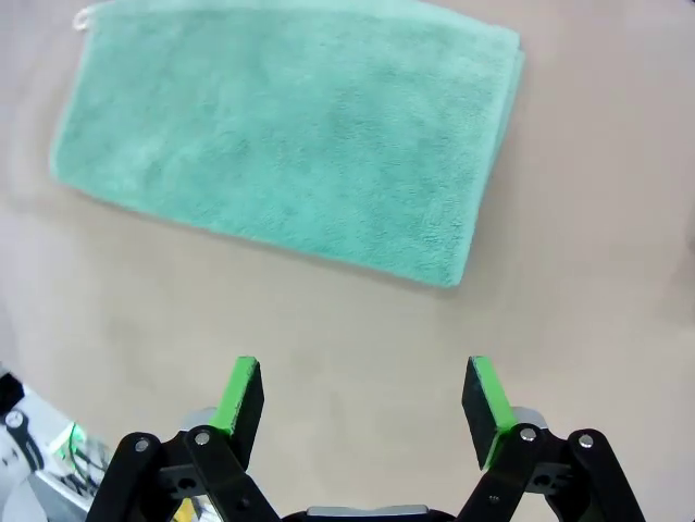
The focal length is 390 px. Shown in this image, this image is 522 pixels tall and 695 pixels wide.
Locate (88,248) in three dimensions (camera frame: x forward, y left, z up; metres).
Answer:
(0.311, 0.240, 0.013)

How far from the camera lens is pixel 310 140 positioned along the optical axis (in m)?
0.24

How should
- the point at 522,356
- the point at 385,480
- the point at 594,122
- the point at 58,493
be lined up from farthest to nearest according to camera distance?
the point at 58,493, the point at 385,480, the point at 522,356, the point at 594,122

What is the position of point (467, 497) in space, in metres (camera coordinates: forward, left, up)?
(0.293, -0.105, -0.208)

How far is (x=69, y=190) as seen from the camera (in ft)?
0.99

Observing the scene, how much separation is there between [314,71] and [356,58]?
2.8 cm

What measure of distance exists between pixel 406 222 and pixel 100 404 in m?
0.39

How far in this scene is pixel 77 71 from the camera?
0.890ft

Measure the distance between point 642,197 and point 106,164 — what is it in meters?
0.41

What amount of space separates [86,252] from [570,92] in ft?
1.34

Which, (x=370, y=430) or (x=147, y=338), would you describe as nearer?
(x=370, y=430)

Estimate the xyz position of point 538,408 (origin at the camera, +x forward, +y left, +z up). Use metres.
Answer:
(0.259, -0.144, -0.111)

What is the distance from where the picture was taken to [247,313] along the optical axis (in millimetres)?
288

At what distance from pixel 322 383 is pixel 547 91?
0.847 feet

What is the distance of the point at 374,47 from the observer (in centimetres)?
22.3

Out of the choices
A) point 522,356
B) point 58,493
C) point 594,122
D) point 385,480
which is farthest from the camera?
point 58,493

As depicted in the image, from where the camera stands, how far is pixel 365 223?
0.822 feet

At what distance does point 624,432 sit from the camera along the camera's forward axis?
248 mm

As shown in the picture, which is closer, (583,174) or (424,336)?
(583,174)

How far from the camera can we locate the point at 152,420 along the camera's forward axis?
347mm

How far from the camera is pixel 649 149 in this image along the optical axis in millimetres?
199

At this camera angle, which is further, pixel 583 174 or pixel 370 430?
pixel 370 430

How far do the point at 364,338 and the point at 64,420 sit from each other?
0.66 metres
